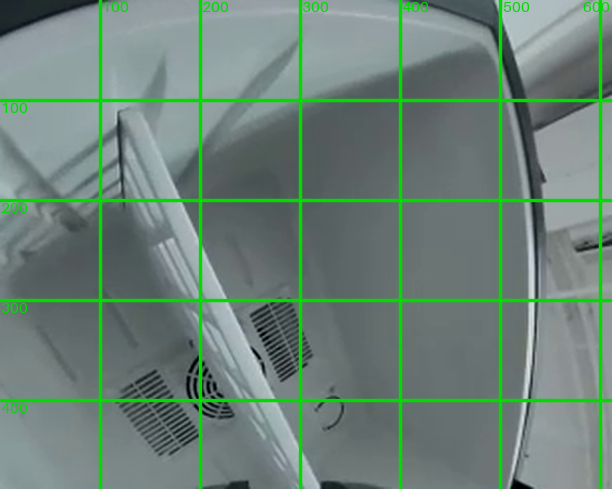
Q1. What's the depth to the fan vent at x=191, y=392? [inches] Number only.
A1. 9.6

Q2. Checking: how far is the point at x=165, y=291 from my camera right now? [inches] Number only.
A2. 9.4

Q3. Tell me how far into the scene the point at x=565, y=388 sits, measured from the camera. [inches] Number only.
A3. 82.1

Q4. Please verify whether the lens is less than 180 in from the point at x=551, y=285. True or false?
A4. True

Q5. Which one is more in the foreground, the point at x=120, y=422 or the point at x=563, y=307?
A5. point at x=120, y=422

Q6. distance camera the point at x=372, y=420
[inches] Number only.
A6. 13.0

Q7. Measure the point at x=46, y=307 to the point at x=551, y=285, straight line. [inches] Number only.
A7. 109.4

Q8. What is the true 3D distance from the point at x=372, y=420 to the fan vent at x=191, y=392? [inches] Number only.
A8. 9.2

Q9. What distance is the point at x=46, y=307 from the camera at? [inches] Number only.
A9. 7.4

